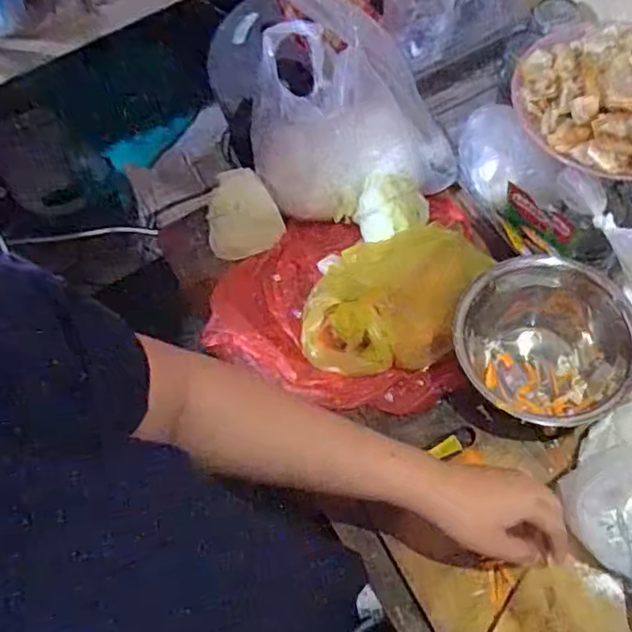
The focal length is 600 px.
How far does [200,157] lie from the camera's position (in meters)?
1.482

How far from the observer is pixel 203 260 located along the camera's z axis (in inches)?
30.61

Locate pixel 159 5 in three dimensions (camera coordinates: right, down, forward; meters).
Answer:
(-0.259, -0.544, 1.125)

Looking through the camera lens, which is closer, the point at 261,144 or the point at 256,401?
the point at 256,401

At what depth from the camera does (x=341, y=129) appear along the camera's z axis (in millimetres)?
619

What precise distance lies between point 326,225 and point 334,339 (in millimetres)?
157

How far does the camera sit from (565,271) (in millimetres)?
557

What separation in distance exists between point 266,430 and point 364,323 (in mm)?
199

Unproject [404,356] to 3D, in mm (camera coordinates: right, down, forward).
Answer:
(95, 42, 612)

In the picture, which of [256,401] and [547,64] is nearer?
[256,401]

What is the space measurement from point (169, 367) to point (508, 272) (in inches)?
13.35

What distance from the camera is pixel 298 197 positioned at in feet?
2.311

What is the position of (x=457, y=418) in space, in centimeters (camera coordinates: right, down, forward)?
(14.6, 10.5, 59.2)

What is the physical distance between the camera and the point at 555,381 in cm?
58.2

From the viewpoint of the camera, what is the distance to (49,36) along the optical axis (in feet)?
3.786

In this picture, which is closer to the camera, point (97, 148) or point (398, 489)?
point (398, 489)

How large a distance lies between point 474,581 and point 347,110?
47.0cm

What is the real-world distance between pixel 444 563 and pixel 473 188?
410mm

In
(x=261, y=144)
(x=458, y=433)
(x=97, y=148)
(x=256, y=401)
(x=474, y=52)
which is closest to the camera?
(x=256, y=401)

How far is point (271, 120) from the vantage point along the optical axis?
628 mm

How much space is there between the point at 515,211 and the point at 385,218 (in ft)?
0.468

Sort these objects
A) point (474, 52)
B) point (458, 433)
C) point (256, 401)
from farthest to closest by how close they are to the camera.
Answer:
1. point (474, 52)
2. point (458, 433)
3. point (256, 401)

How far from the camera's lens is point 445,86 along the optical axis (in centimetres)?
77.8
